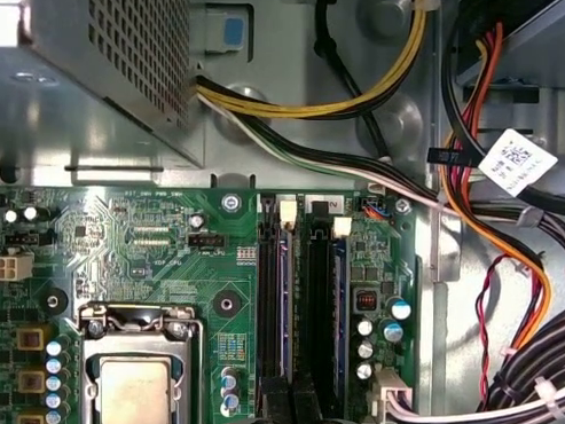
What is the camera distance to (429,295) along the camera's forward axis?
0.200m

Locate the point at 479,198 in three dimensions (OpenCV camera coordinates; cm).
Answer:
(7.3, -0.5, 17.2)

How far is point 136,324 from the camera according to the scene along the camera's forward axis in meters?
0.187

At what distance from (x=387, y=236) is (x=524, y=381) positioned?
2.95 inches

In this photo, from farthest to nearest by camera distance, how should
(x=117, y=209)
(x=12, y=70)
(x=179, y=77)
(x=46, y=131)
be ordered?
(x=117, y=209) → (x=179, y=77) → (x=46, y=131) → (x=12, y=70)

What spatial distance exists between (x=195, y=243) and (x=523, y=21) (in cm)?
13.8

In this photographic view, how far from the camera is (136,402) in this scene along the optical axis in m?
0.185

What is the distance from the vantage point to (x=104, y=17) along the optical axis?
0.077 m

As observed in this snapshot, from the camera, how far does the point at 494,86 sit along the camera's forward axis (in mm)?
199

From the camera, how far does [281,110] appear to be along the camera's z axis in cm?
17.1

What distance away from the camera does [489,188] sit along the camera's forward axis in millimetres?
164

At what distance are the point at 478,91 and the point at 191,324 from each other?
0.465 ft

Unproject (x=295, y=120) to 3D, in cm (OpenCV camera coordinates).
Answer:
(0.5, -3.9, 19.6)

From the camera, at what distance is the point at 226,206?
0.632ft

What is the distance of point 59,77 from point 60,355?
0.519 feet

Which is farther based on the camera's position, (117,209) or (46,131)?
(117,209)

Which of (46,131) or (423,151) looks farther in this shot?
(423,151)

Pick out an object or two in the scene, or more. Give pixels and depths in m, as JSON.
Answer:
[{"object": "CPU socket", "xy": [135, 390], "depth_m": 0.184}]
